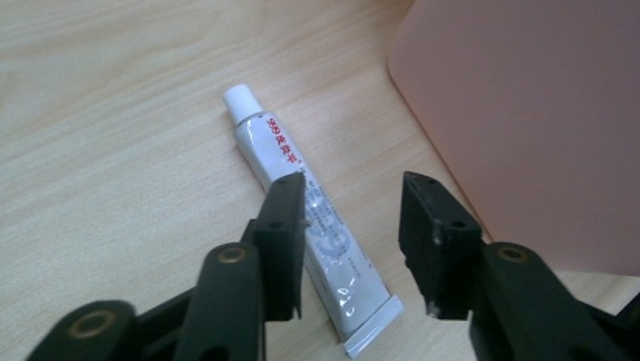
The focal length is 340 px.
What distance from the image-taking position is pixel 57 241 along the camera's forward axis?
0.136 meters

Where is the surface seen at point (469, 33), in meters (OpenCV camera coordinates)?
(0.057, -0.056, 0.126)

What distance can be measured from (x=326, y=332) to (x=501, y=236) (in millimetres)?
100

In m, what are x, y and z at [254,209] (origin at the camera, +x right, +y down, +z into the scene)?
(-0.031, 0.013, 0.157)

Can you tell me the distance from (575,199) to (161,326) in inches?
5.51

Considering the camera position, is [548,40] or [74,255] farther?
[74,255]

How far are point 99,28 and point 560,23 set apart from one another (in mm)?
186

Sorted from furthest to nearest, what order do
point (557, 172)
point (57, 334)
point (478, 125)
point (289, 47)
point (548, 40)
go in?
point (289, 47) → point (478, 125) → point (557, 172) → point (548, 40) → point (57, 334)

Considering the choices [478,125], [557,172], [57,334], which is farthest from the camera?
[478,125]

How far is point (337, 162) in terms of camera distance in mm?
171

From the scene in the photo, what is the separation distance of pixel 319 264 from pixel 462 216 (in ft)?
0.265

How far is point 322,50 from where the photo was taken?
0.594 ft

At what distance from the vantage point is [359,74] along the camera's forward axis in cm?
18.3

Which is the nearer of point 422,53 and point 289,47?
point 422,53

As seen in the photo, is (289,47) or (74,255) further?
(289,47)

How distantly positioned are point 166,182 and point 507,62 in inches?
5.75

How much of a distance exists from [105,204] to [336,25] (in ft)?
0.479

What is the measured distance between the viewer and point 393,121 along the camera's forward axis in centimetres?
18.2

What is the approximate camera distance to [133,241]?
0.468 feet

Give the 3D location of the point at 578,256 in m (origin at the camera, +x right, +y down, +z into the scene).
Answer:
(0.106, 0.031, 0.135)

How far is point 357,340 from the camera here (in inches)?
5.67

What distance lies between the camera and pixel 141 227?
0.144 m

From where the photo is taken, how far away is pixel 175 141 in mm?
155
